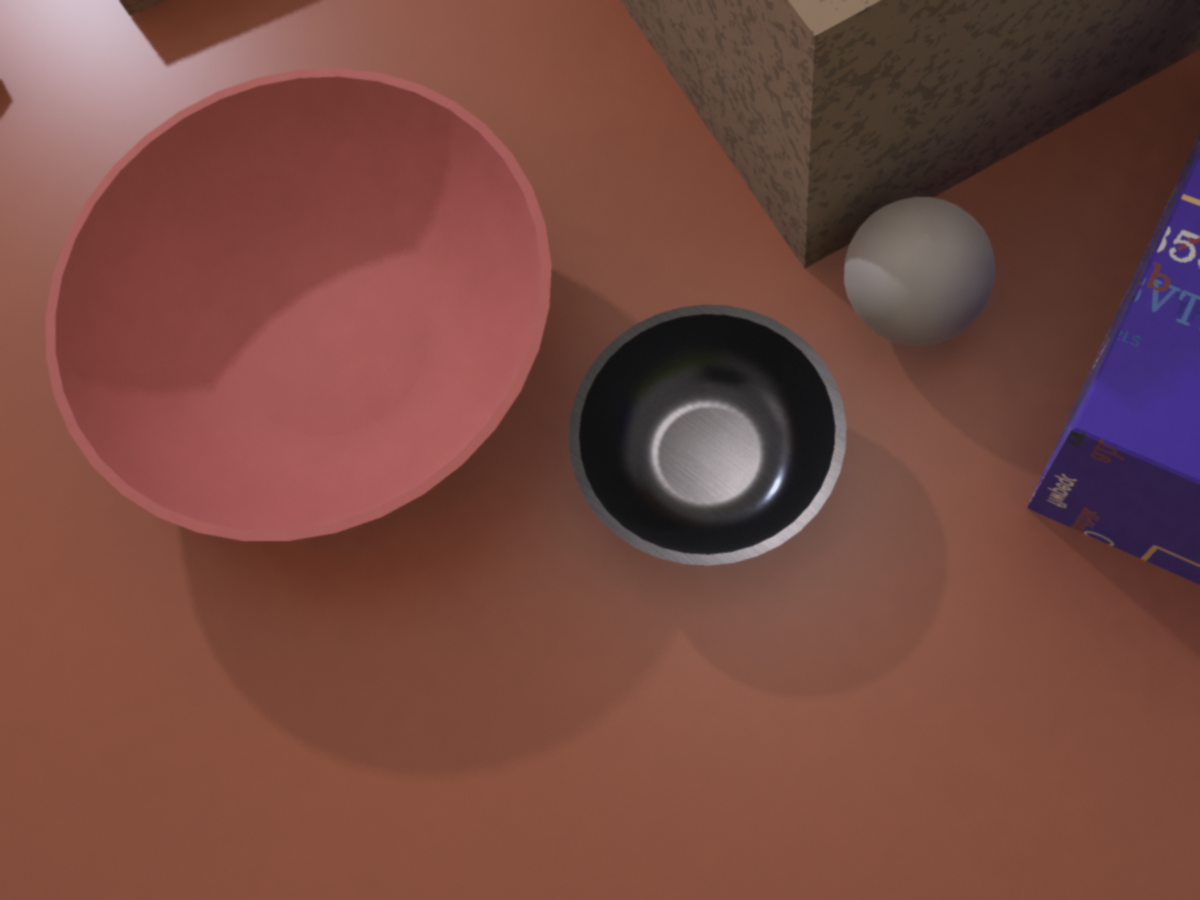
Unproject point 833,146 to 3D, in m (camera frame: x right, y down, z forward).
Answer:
(0.062, -0.081, 0.381)

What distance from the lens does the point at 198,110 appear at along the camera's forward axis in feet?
1.429

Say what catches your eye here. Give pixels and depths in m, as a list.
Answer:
- bowl (707, 434): 0.423 m

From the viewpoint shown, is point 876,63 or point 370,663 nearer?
point 876,63

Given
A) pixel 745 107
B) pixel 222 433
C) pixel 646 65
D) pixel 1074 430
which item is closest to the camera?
pixel 1074 430

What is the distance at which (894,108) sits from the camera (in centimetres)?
38.0

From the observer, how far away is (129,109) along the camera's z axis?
49.1 centimetres

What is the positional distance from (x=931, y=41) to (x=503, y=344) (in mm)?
148

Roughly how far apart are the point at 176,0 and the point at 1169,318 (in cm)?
35.0

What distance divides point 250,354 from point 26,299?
0.275 ft

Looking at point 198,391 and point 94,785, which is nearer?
point 94,785

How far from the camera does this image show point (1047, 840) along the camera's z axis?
14.92 inches

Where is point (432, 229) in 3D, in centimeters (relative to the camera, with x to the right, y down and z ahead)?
(-5.3, -7.0, 45.0)

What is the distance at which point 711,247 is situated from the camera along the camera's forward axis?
44.8 cm

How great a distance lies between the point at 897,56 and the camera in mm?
357

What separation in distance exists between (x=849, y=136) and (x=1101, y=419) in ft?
0.329

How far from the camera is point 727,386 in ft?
1.399

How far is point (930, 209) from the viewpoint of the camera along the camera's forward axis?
1.309 feet
